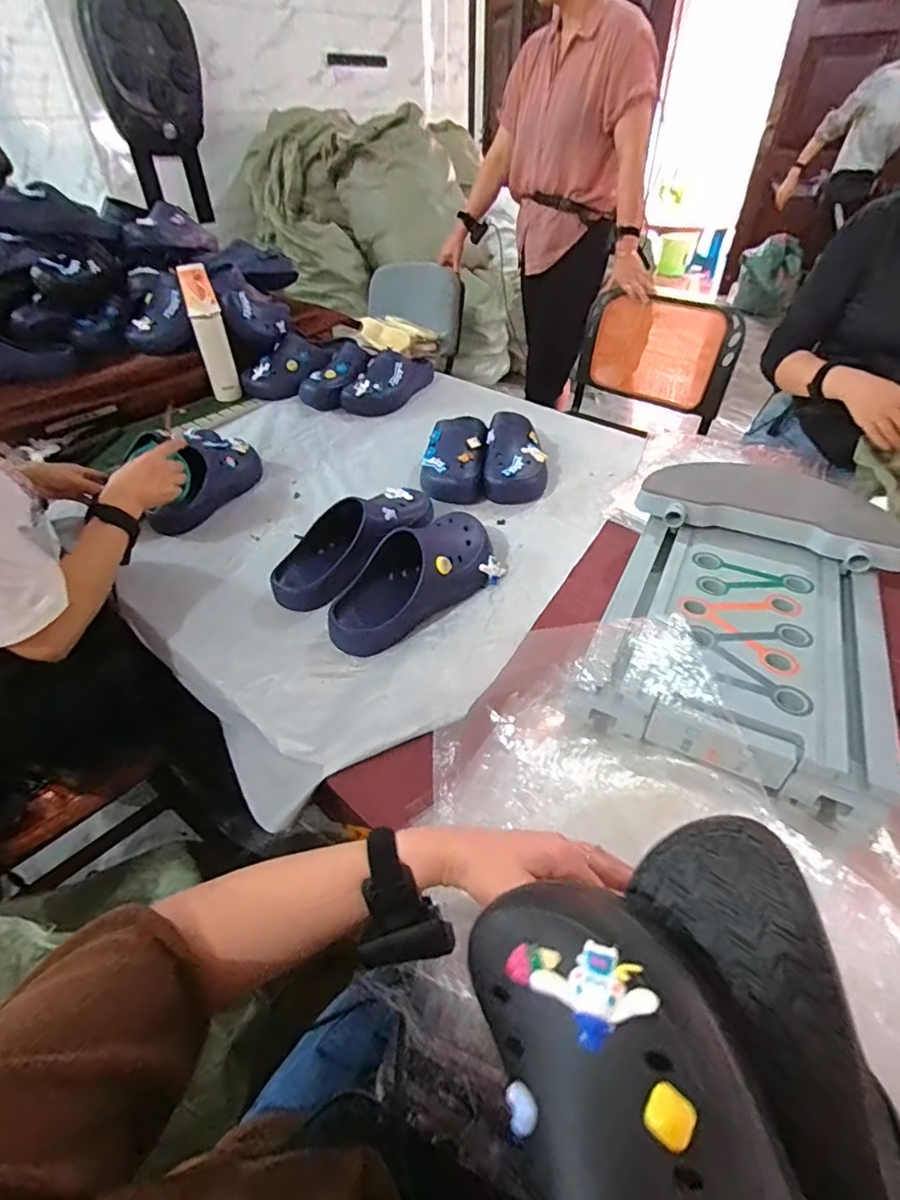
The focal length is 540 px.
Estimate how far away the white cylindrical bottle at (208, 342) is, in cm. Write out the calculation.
Opposite edges: (190, 264), (230, 403)
Physical span ≈ 33.2 cm
Apparent span = √((230 - 190)² + (403 - 264)²) = 145 px
Depth = focal length × physical span / apparent span = 540 × 33.2 / 145 = 123.6 cm
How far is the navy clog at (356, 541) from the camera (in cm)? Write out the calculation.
Opposite edges: (277, 603), (415, 490)
Physical span ≈ 27.3 cm
Apparent span = √((415 - 277)² + (603 - 490)²) = 178 px
Depth = focal length × physical span / apparent span = 540 × 27.3 / 178 = 82.8 cm
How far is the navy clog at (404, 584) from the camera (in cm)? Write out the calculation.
Opposite edges: (327, 631), (487, 531)
Physical span ≈ 26.5 cm
Apparent span = √((487 - 327)² + (631 - 531)²) = 189 px
Depth = focal length × physical span / apparent span = 540 × 26.5 / 189 = 75.7 cm
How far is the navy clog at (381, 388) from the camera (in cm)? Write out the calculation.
Opposite edges: (357, 416), (414, 359)
Physical span ≈ 19.8 cm
Apparent span = √((414 - 357)² + (416 - 359)²) = 81 px
Depth = focal length × physical span / apparent span = 540 × 19.8 / 81 = 132.0 cm
